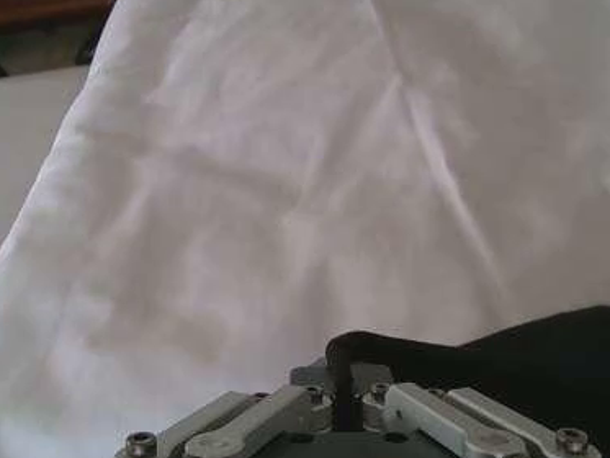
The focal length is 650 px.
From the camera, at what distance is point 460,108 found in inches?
17.82

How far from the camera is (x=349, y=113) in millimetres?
475

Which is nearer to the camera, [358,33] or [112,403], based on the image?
[112,403]

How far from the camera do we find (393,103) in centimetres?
47.2

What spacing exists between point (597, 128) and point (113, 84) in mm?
437

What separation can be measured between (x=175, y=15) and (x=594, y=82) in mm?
495

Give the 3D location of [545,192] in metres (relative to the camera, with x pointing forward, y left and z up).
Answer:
(0.365, -0.136, 0.021)

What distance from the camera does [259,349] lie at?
0.961ft

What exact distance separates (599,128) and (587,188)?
0.08m

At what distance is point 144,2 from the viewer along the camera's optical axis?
2.796 ft

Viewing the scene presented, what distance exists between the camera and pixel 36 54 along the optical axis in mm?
2696

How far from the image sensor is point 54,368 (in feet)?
0.99

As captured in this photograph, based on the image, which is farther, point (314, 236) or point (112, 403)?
point (314, 236)

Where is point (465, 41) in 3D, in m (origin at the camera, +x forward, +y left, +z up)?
(0.563, -0.140, 0.163)

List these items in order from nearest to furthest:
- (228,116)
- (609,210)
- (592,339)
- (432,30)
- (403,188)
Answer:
(592,339), (609,210), (403,188), (228,116), (432,30)

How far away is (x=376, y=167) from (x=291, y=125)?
99 millimetres

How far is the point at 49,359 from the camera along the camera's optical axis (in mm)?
307

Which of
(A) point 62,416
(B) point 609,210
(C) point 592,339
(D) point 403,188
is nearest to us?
(C) point 592,339

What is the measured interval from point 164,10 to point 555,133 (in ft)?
1.78

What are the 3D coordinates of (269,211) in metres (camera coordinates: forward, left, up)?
(0.391, 0.021, 0.010)

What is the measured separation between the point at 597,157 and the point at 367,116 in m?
0.16

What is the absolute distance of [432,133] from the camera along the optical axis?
42.7cm

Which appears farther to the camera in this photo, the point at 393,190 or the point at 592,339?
the point at 393,190
